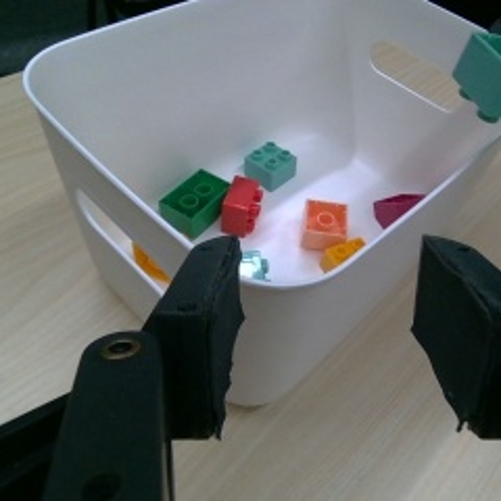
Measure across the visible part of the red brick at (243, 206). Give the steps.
True size ≈ 2.6 cm
Opposite edges: (224, 202), (259, 211)
Size in the image = √((259 − 224)² + (211 − 202)²) = 36 px
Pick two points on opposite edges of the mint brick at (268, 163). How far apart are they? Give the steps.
True size ≈ 3.5 cm
Opposite edges: (255, 150), (284, 180)
Size in the image = √((284 − 255)² + (180 − 150)²) = 42 px
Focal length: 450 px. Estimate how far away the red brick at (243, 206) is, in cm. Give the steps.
Depth = focal length × true size / size in the image = 450 × 2.6 / 36 = 32.5 cm
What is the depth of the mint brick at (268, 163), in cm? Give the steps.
Depth = focal length × true size / size in the image = 450 × 3.5 / 42 = 37.5 cm
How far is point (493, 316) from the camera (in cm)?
6.7
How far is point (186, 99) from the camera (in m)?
0.303
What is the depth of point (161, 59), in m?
0.269
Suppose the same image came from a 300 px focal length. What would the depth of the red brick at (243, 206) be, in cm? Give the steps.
Depth = focal length × true size / size in the image = 300 × 2.6 / 36 = 21.7 cm
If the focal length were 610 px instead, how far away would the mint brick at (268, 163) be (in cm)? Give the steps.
Depth = focal length × true size / size in the image = 610 × 3.5 / 42 = 50.8 cm
